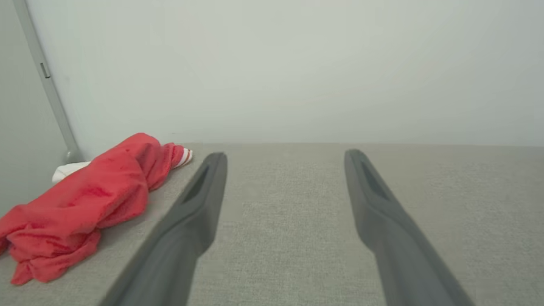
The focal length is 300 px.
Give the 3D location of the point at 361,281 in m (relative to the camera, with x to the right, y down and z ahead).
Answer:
(0.076, 0.109, 0.251)

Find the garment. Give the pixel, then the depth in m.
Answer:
(75, 209), 0.299 m

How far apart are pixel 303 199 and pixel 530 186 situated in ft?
0.94

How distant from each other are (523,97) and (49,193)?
0.84 metres

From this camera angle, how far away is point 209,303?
0.824 ft

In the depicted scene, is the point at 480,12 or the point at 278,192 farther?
the point at 480,12

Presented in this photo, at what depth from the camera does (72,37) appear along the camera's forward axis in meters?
0.68

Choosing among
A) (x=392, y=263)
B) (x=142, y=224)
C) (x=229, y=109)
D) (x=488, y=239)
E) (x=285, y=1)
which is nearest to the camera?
(x=392, y=263)

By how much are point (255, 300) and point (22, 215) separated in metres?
0.26

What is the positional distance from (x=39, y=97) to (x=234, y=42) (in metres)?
0.47

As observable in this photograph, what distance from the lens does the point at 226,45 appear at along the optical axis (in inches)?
25.01

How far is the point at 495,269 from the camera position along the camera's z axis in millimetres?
245

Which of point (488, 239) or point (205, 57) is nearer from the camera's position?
point (488, 239)

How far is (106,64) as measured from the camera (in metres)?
0.70

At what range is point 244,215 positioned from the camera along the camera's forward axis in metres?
0.34

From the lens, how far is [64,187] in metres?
0.36

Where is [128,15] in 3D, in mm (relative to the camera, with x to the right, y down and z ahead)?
(-302, -291, 637)

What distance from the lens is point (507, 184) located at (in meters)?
0.35
